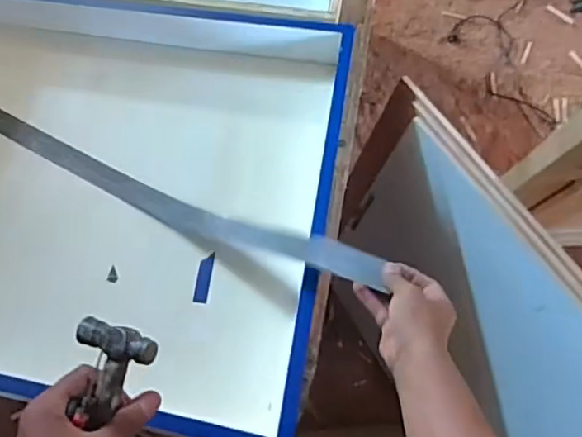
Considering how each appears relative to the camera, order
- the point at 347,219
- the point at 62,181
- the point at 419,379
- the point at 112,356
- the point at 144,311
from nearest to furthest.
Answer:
the point at 112,356 < the point at 419,379 < the point at 144,311 < the point at 62,181 < the point at 347,219

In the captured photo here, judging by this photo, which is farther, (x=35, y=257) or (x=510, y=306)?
(x=510, y=306)

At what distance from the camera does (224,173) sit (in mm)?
1038

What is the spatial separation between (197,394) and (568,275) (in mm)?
686

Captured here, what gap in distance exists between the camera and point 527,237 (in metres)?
1.131

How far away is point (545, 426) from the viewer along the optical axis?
120.6 centimetres

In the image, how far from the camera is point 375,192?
4.604ft

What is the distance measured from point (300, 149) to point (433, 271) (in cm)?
47.0

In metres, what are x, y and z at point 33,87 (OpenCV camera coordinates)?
(-0.512, -0.259, 1.073)

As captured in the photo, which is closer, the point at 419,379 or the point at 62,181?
the point at 419,379

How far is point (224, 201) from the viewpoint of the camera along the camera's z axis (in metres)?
1.040

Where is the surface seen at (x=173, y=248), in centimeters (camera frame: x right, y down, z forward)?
(-18.9, 4.6, 90.1)

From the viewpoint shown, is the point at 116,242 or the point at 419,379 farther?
the point at 116,242

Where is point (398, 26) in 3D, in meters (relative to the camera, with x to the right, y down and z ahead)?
(0.409, -0.750, 2.250)

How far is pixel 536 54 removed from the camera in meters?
2.155

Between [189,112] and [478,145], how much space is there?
1.286 metres

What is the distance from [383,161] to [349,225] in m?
0.215

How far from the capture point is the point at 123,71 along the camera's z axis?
112.5cm

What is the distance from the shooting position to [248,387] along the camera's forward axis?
0.821 m

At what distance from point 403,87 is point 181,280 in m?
0.691

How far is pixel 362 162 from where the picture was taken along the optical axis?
4.784ft

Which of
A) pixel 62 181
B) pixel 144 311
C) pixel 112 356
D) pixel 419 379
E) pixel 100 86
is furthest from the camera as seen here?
pixel 100 86

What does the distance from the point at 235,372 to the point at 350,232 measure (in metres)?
0.744
